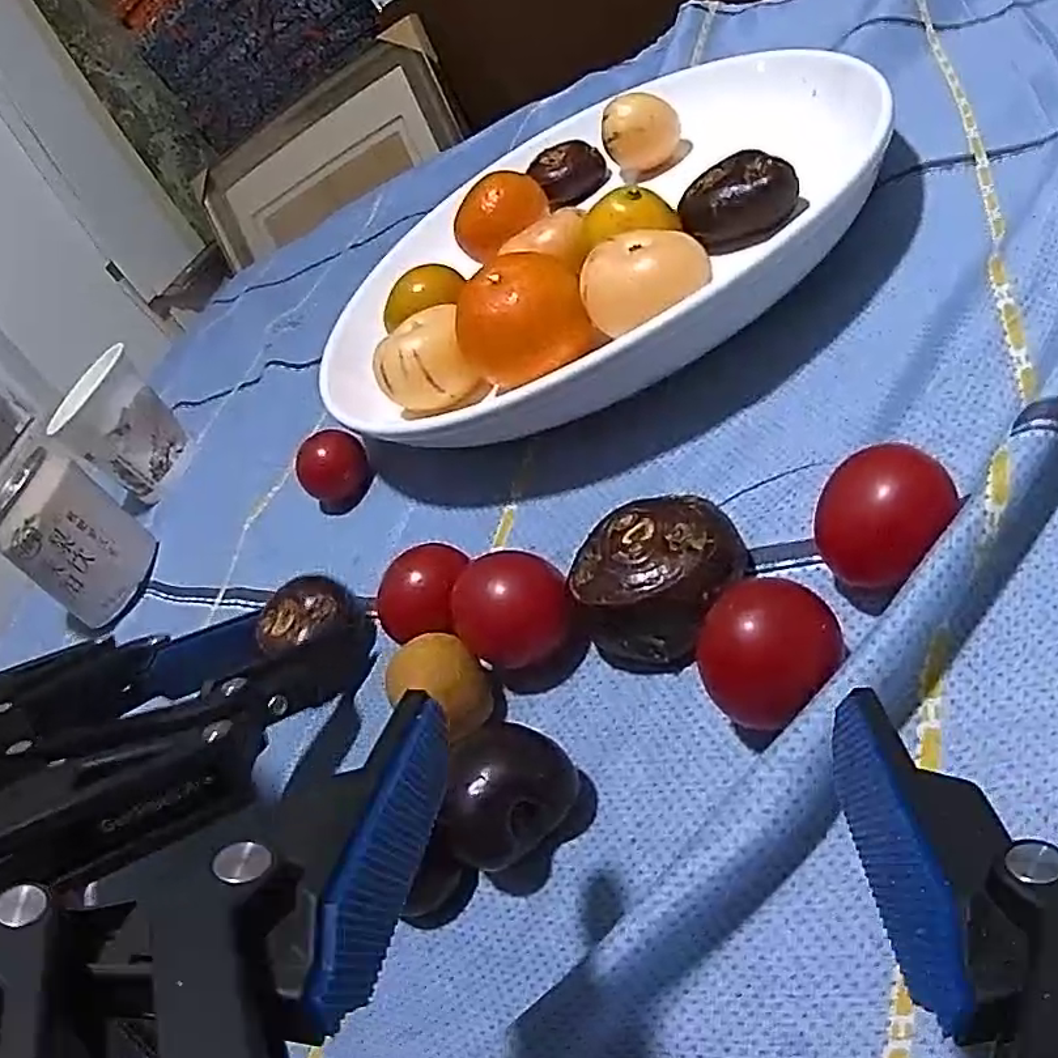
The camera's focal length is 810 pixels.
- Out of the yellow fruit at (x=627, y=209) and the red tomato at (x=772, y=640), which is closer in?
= red tomato
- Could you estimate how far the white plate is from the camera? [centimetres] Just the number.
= 31.9
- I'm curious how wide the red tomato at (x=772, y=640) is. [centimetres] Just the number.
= 2.5
